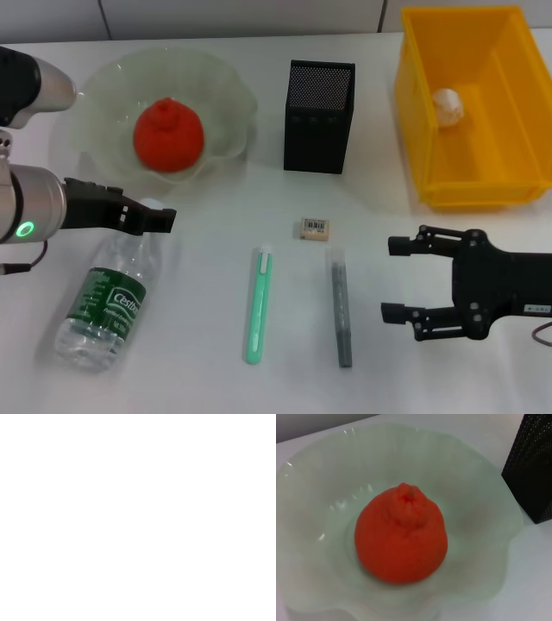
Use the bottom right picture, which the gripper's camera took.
What depth would a depth sensor at the camera report for the spot at (550, 471)? Use a full sentence. -> From the viewpoint of this photo, the spot at (550, 471) is 11.4 inches away.
What depth would a depth sensor at the camera report for the spot at (501, 470)? Use a full sentence. -> From the viewpoint of this photo, the spot at (501, 470) is 15.0 inches away.
What depth would a depth sensor at the camera report for the fruit plate near (309, 484)? Use a full sentence. -> From the viewpoint of this photo, the fruit plate near (309, 484) is 11.9 inches away.
What depth would a depth sensor at the camera report for the spot at (320, 442)? Use a full sentence. -> From the viewpoint of this photo, the spot at (320, 442) is 12.0 inches away.
What depth would a depth sensor at the camera report for the black pen holder near (545, 469)? Use a full sentence. -> From the viewpoint of this photo, the black pen holder near (545, 469) is 11.6 inches away.
What depth would a depth sensor at the camera report for the spot at (454, 580)? Use a full sentence. -> From the viewpoint of this photo, the spot at (454, 580) is 11.0 inches away.
